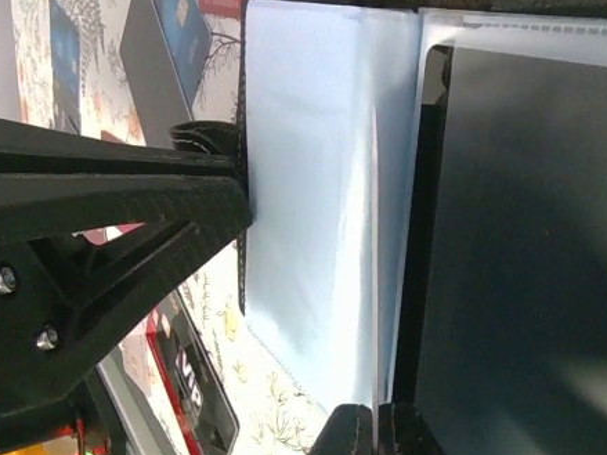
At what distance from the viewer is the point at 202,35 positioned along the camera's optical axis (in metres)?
0.214

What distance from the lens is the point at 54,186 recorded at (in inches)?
6.04

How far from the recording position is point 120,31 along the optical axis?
29.8 cm

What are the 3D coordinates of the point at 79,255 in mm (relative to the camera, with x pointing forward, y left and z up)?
(190, 68, -8)

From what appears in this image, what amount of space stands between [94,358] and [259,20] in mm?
103

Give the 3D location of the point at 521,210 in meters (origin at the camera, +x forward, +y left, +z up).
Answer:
(0.095, -0.036, 0.003)

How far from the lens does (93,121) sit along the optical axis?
1.218 ft

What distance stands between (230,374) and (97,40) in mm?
211

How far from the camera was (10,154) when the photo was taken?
166 millimetres

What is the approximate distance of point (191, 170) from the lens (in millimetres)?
171

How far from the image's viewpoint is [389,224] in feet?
0.406

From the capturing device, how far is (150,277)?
0.564 ft

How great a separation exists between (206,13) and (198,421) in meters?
0.174

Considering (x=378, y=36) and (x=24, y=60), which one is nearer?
(x=378, y=36)

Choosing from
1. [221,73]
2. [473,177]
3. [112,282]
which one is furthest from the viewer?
[221,73]

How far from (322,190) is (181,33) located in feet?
0.412

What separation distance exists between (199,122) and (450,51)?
0.104 m

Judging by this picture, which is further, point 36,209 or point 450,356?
point 36,209

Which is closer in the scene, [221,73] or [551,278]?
[551,278]

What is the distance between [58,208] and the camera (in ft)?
0.497

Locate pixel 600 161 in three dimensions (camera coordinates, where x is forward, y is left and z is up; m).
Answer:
(0.081, -0.043, 0.010)

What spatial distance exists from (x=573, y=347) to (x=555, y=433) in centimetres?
1.7

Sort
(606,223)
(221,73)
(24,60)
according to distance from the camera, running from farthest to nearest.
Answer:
(24,60), (221,73), (606,223)
